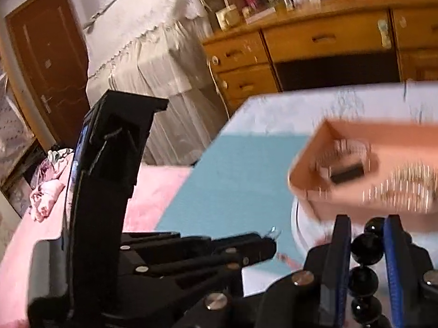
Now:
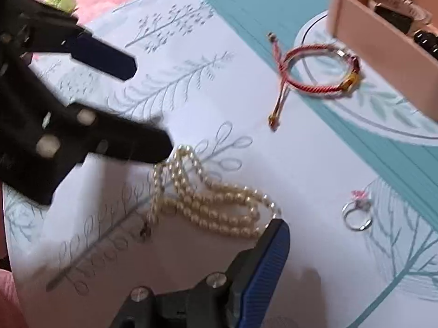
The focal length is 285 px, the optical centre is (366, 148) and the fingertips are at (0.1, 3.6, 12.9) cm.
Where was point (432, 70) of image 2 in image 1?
[412, 215]
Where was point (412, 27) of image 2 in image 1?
[365, 171]
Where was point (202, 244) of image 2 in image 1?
out of view
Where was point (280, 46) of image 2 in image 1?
[293, 260]
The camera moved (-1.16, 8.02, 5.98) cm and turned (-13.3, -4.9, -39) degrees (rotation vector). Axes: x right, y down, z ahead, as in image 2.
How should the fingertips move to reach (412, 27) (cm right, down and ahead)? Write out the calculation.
Match in image 1: (365, 171)
Lens distortion: too large to triangulate
Depth: about 27.6 cm
Right of the camera: about 4.8 cm
Down from the camera: about -12.6 cm
Offset = (right, down, depth) - fingertips = (4.8, -12.6, 27.6) - (0.1, 3.6, 12.9) = (4.7, -16.2, 14.7) cm
Is that point where the fingertips would close? no
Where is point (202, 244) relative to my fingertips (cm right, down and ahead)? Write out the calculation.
Match in image 1: out of view, so can't triangulate
Depth: about 13.0 cm
Right of the camera: about -8.9 cm
Down from the camera: about 5.2 cm
Offset = (right, down, depth) - fingertips = (-8.9, 5.2, 13.0) - (0.1, 3.6, 12.9) = (-9.0, 1.6, 0.1) cm
Is that point where the fingertips would close? no
